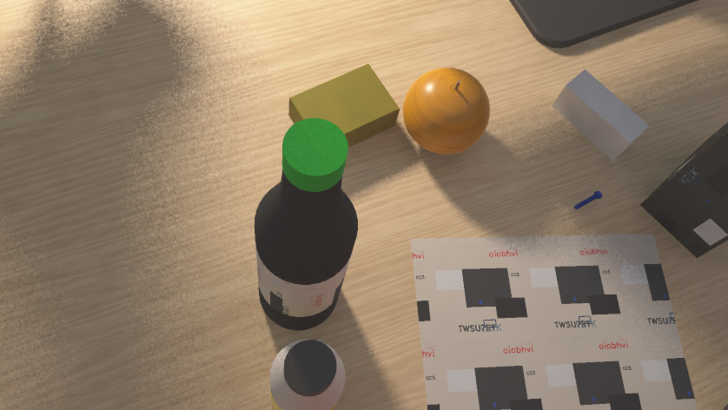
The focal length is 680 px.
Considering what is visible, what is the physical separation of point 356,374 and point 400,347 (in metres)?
0.039

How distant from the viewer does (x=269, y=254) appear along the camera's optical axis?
1.259 ft

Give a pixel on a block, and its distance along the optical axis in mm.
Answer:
(599,115), 581 mm

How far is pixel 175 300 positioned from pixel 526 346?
267mm

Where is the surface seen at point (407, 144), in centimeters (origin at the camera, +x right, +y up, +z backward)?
(3.8, 5.2, -58.5)

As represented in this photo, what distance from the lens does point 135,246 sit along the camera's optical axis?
1.710ft

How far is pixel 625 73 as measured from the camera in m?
0.645

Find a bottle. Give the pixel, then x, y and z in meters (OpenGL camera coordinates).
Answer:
[306,380], at (-0.032, -0.099, -0.385)

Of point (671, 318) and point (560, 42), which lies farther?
point (560, 42)

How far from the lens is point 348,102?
0.562m

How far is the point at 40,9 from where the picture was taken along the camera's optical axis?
595mm

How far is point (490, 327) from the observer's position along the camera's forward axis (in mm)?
529

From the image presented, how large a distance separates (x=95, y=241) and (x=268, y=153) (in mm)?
150

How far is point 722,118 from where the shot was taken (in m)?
0.637

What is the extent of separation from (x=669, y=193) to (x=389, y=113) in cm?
23.6

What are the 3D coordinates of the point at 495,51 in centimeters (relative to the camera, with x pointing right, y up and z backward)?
(12.3, 14.3, -63.7)

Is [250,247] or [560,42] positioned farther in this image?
[560,42]

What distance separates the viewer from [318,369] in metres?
0.388
